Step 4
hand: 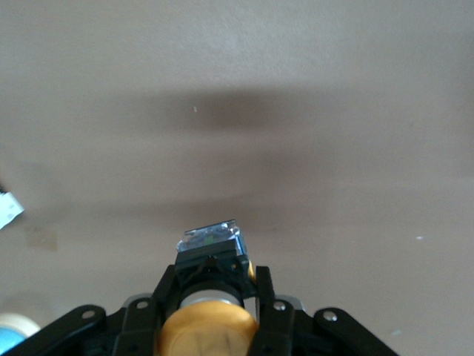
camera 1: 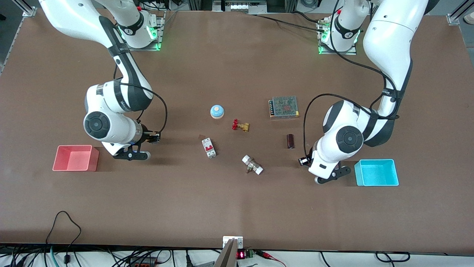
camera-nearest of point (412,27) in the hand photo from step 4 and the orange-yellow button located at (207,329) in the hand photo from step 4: the orange-yellow button located at (207,329) in the hand photo from step 4
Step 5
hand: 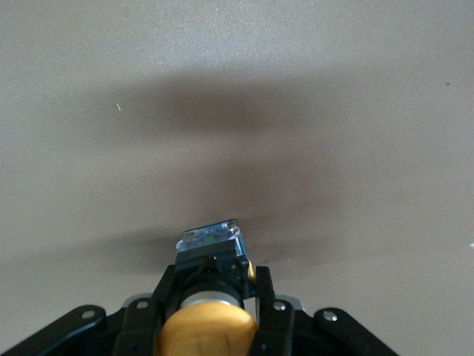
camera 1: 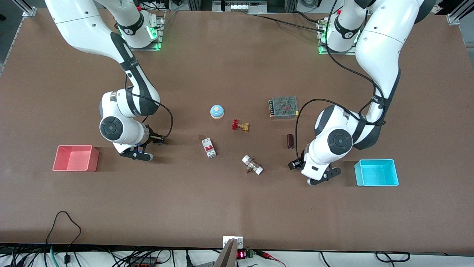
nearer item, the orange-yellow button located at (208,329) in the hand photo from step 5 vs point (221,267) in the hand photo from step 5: the orange-yellow button located at (208,329) in the hand photo from step 5
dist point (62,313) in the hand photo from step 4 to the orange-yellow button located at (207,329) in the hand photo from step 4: 27.4 cm
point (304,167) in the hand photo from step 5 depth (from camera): 16.2 cm
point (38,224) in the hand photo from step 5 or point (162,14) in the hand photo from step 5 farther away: point (38,224) in the hand photo from step 5
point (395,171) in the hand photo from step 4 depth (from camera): 23.7 cm
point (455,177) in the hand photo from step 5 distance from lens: 16.6 cm
